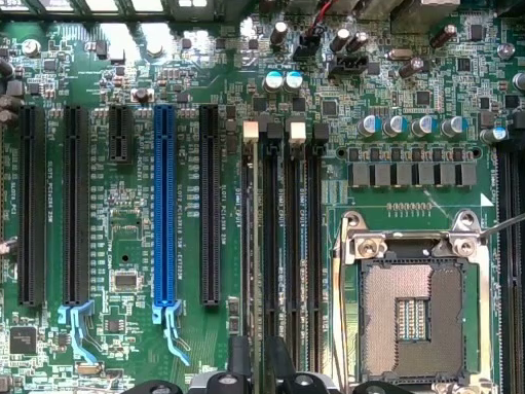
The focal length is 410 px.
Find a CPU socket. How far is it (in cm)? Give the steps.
Pixel: (412, 316)
Opposite edges: (411, 383), (413, 259)
Size in the image = √((413 − 411)² + (383 − 259)²) = 124 px
Real size ≈ 5.8 cm
Distance from the camera = focal length × real size ÷ size in the image = 410 × 5.8 ÷ 124 = 19.2 cm
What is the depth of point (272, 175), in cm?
19.1
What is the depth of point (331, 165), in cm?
19.3
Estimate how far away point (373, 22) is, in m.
0.196
